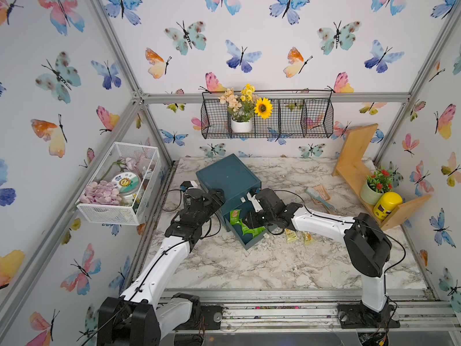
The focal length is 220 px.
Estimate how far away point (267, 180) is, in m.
1.143
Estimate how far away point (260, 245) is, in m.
0.923
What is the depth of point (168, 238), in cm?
55.7
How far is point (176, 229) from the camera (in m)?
0.588
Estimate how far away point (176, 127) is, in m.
1.093
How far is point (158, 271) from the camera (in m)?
0.472
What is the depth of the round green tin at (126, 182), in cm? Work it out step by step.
Endpoints: (111, 182), (140, 182)
Actual span ≈ 8.5 cm
Span in the image = 140 − 111 = 29 px
Distance from the camera = focal length × actual span / span in the image = 220 × 8.5 / 29 = 64.5 cm
